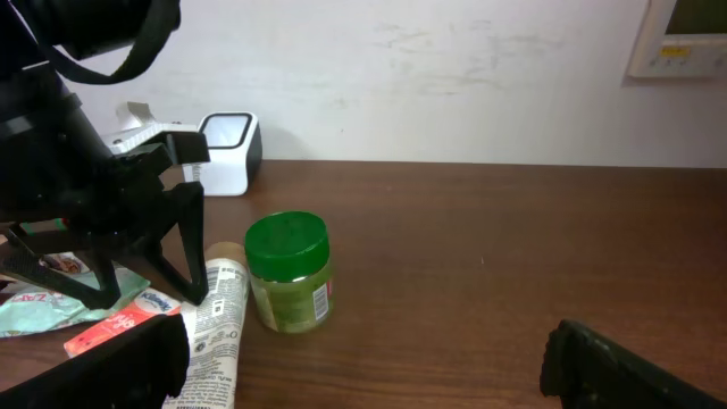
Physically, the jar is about 10 centimetres in length.
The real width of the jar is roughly 6 centimetres.
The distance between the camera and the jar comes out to 29 centimetres.
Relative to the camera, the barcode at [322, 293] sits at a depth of 30 centimetres.
